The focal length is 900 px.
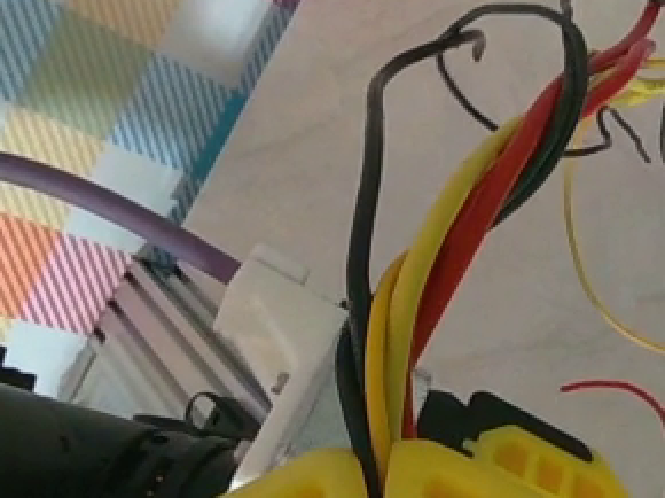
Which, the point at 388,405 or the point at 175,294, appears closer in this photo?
the point at 388,405

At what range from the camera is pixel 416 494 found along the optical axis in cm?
8.2

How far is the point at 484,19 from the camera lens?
582mm

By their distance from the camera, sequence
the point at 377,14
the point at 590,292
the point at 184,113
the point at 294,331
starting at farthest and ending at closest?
the point at 184,113 > the point at 377,14 > the point at 590,292 > the point at 294,331

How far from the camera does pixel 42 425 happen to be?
0.245 meters

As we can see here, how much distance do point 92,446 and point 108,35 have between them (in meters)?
0.532

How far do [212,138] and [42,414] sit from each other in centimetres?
59.3

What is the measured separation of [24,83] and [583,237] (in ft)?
1.505

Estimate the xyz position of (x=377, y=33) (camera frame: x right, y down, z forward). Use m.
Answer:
(0.034, -0.161, 0.662)

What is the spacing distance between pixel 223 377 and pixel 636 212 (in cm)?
34.0

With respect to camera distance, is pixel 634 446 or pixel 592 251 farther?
pixel 592 251

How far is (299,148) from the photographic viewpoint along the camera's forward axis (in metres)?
0.693

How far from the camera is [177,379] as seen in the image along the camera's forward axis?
2.364 ft

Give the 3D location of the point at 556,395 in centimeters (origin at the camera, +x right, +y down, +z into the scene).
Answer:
(11.6, 7.5, 47.1)

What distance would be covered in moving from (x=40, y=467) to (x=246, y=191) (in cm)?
50.4

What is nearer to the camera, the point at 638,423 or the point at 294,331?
the point at 294,331

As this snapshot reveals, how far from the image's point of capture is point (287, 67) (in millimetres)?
738

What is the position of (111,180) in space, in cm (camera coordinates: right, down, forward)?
(-19.1, -6.1, 78.5)

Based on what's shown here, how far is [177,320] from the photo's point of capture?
74.6cm

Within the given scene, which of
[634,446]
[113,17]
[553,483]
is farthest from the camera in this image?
[113,17]

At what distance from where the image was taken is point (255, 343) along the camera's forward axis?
0.690 feet

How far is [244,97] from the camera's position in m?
0.820

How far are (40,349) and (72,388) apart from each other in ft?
0.156
